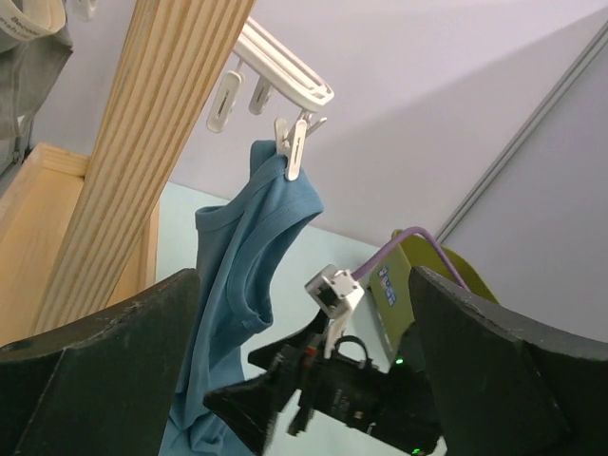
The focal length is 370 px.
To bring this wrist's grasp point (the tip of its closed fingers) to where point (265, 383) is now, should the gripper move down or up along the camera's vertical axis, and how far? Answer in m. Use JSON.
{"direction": "down", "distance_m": 0.117}

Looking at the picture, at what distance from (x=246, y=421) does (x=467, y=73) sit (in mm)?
965

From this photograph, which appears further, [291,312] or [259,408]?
[291,312]

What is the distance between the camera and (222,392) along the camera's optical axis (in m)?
0.354

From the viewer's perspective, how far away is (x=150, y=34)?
208 mm

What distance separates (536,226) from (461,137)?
1.059 ft

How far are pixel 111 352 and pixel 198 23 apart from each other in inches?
7.55

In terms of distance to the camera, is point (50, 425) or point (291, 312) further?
point (291, 312)

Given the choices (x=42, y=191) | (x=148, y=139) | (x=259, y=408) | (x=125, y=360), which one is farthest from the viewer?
(x=42, y=191)

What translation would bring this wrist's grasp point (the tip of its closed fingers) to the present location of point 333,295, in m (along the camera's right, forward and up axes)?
(0.028, 0.181, -0.038)

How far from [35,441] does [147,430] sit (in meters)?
0.043

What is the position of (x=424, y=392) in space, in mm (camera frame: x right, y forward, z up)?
(100, 311, -134)

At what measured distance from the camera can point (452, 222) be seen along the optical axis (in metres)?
1.264

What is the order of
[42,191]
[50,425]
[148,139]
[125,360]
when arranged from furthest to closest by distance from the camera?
[42,191] → [148,139] → [125,360] → [50,425]

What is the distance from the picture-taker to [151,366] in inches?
4.18

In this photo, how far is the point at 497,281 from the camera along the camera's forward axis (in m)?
1.084

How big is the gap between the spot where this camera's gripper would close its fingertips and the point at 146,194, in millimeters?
164

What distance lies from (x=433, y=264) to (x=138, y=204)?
3.031 ft

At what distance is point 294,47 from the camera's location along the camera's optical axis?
81.1 centimetres

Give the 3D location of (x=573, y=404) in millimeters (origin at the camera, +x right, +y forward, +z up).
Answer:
(43, 60, -28)

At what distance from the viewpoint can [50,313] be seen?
30.5 cm

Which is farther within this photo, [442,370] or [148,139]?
[148,139]

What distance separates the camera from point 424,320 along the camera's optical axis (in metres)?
0.133

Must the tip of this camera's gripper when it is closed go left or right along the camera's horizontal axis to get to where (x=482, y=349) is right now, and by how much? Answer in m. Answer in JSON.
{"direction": "right", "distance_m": 0.044}

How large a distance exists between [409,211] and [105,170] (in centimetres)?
106.4

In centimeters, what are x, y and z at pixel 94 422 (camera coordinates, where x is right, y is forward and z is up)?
(-4.4, 7.9, -4.0)

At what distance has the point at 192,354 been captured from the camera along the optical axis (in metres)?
0.423
